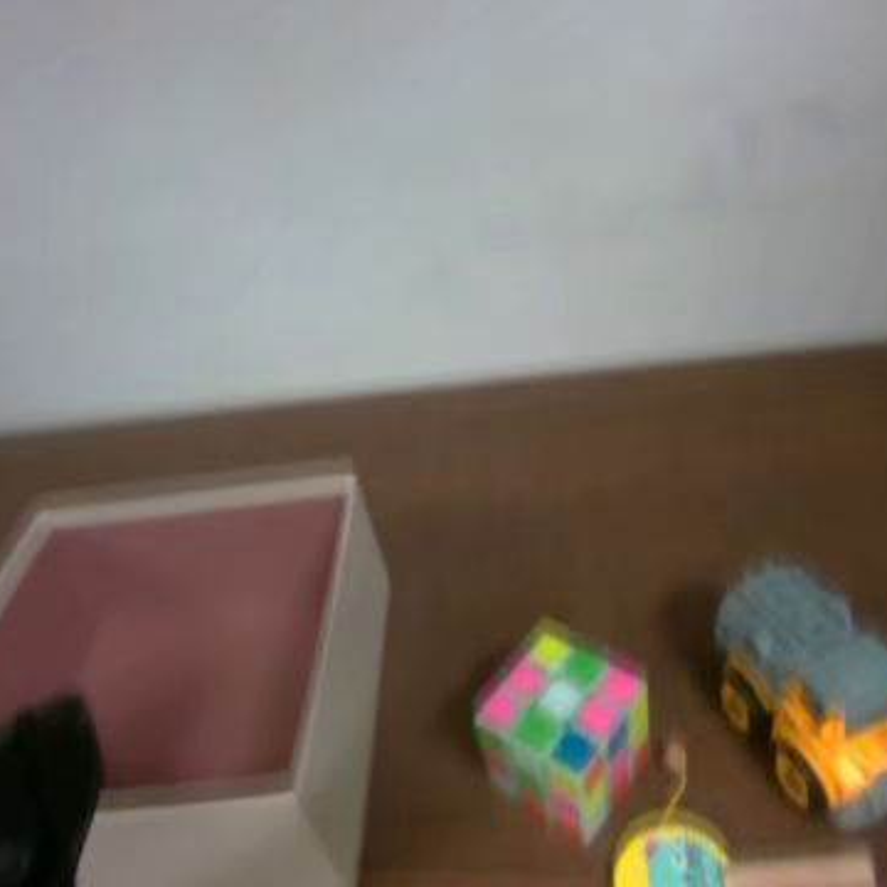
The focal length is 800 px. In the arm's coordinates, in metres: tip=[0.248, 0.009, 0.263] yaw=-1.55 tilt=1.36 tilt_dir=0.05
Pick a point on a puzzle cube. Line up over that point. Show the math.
Puzzle cube: at (565, 703)
Going straight down, the gripper lands: below the image
Gap right in the image ≈ 0.004 m
Gap up in the image ≈ 0.155 m
Image right, in the arm's axes = (cos(yaw), sin(yaw)) = (cos(-1.55), sin(-1.55)) = (0.021, -1.000)
Image up, in the arm's axes = (-sin(yaw), cos(yaw)) = (1.000, 0.021)
Move = gap right · image right + gap up · image up = 0.004 · (0.021, -1.000) + 0.155 · (1.000, 0.021) = (0.155, -0.001) m
Target = tip + move = (0.248, 0.009) + (0.155, -0.001) = (0.403, 0.008) m
Length of the move = √(0.155² + (-0.001)²) = 0.155 m
Lined up already (within 0.02 m)? 0.155 ≥ 0.02, so no
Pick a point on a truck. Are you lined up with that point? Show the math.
Truck: at (816, 678)
Going straight down, the gripper lands: below the image
Gap right in the image ≈ 0.108 m
Gap up in the image ≈ 0.151 m
Image right, in the arm's axes = (cos(yaw), sin(yaw)) = (cos(-1.55), sin(-1.55)) = (0.021, -1.000)
Image up, in the arm's axes = (-sin(yaw), cos(yaw)) = (1.000, 0.021)
Move = gap right · image right + gap up · image up = 0.108 · (0.021, -1.000) + 0.151 · (1.000, 0.021) = (0.153, -0.105) m
Target = tip + move = (0.248, 0.009) + (0.153, -0.105) = (0.401, -0.096) m
Length of the move = √(0.153² + (-0.105)²) = 0.186 m
Lined up (within 0.02 m)? 0.186 ≥ 0.02, so no
